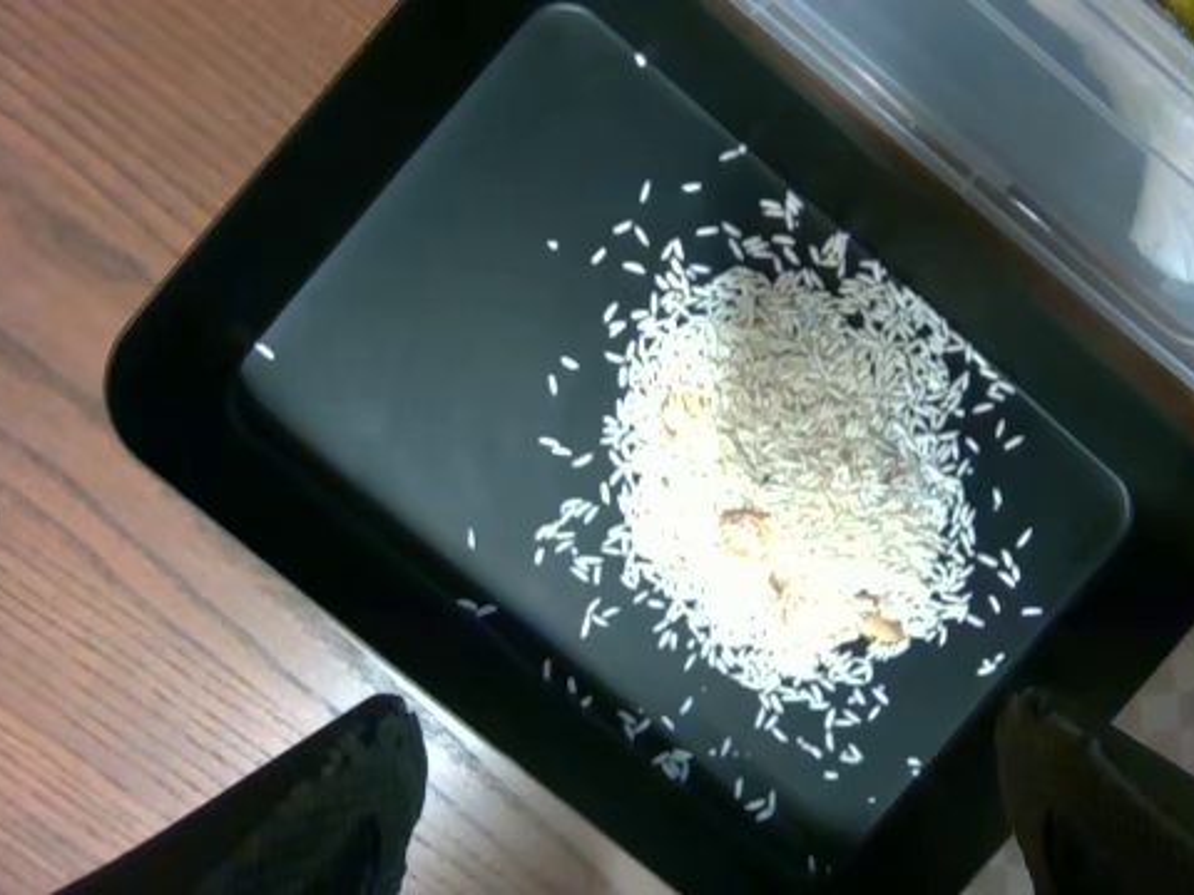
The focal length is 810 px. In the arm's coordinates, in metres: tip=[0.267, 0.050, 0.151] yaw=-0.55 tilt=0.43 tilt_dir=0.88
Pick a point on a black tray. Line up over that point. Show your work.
Black tray: at (292, 433)
Spot straight below the gripper: (669, 542)
Offset right in the picture ≈ -0.117 m
Offset up in the picture ≈ 0.032 m
Picture right, in the arm's axes = (cos(yaw), sin(yaw)) = (cos(-0.55), sin(-0.55)) = (0.853, -0.523)
Picture up, in the arm's axes = (-sin(yaw), cos(yaw)) = (0.523, 0.853)
Move = offset right * picture right + offset up * picture up = -0.117 * (0.853, -0.523) + 0.032 * (0.523, 0.853) = (-0.083, 0.088) m
Goal = tip + move = (0.267, 0.050) + (-0.083, 0.088) = (0.184, 0.138) m
Length of the move = sqrt((-0.083)^2 + 0.088^2) = 0.121 m
Lined up to begin with (within 0.02 m)? 0.121 >= 0.02, so no
